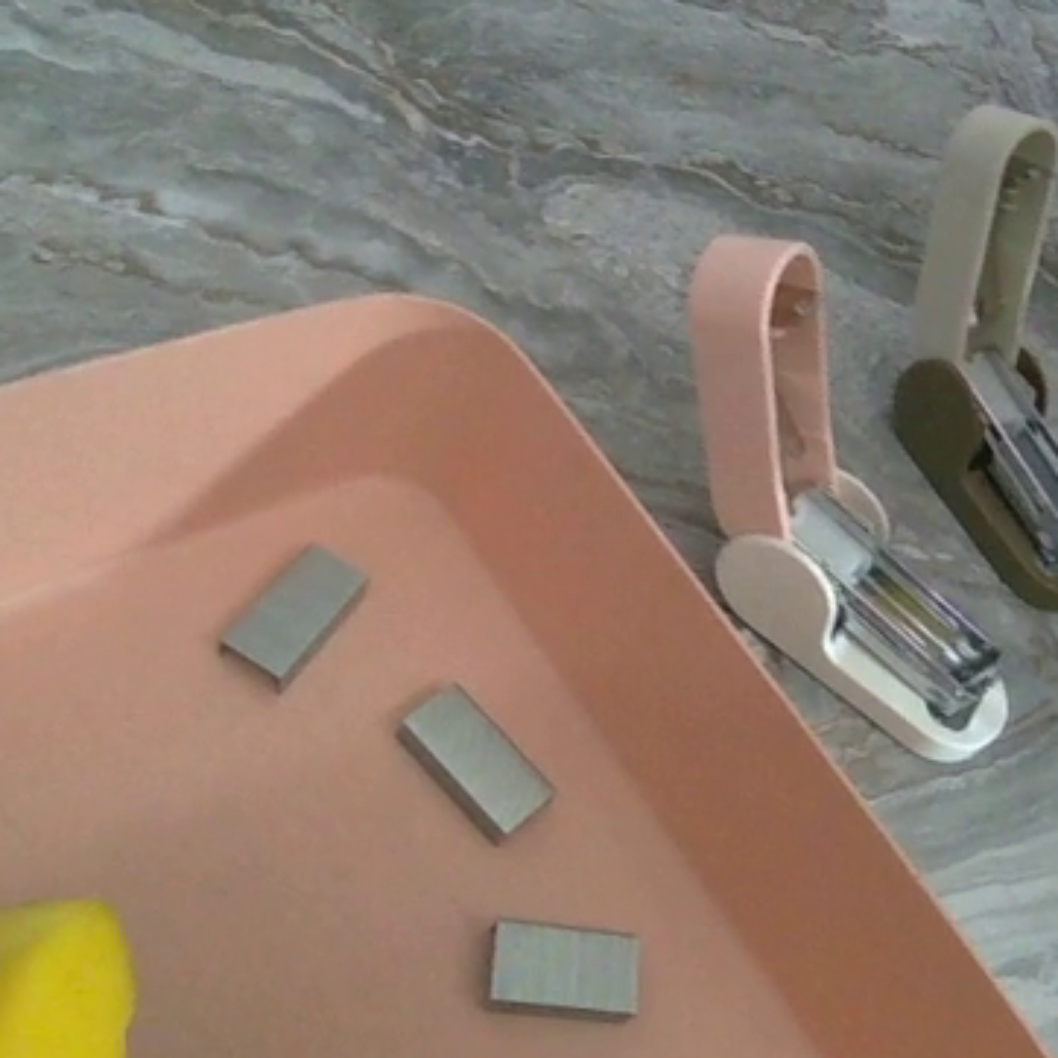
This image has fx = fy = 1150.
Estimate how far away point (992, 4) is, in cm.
42.7
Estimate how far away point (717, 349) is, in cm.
19.9
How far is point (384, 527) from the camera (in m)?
0.216
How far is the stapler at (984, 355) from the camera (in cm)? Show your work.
Real size: about 10.2 cm
Edges: (958, 130), (1012, 589)
Apparent size = sqrt((1012 - 958)^2 + (589 - 130)^2) = 462 px
Depth = focal length * real size / apparent size = 1150 * 10.2 / 462 = 25.4 cm
